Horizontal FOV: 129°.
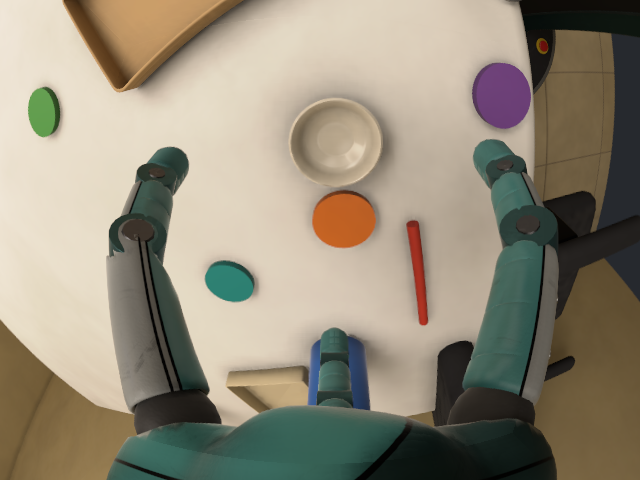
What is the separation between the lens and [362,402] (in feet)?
0.926

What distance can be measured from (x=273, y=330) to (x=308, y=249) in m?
0.142

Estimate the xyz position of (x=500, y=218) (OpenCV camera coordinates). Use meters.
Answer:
(0.058, -0.007, 0.079)

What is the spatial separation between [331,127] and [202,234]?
0.539ft

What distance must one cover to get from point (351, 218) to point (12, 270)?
665 mm

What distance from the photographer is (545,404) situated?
596mm

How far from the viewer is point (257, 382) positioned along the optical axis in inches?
15.68

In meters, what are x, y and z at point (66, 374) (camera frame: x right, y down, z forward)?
(-0.863, 0.458, 0.619)

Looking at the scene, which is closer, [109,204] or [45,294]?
[109,204]

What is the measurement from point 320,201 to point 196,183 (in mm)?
114

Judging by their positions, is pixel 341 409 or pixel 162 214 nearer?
pixel 341 409

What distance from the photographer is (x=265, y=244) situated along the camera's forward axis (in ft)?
0.905

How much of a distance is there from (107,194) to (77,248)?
12.7 centimetres

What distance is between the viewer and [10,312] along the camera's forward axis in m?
0.442

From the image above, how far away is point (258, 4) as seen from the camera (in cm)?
15.3

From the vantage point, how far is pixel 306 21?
0.162 metres

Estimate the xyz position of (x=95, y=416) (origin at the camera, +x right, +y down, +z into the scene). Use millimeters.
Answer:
(-1261, 991, 1027)

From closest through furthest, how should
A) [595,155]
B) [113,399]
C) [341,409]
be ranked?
[341,409] < [113,399] < [595,155]

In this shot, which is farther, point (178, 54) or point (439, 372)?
point (439, 372)

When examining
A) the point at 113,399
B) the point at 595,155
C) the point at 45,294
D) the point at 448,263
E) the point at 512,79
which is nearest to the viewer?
the point at 512,79

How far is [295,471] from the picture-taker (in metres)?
0.021

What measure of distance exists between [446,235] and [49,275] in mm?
593

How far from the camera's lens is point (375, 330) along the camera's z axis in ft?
1.151
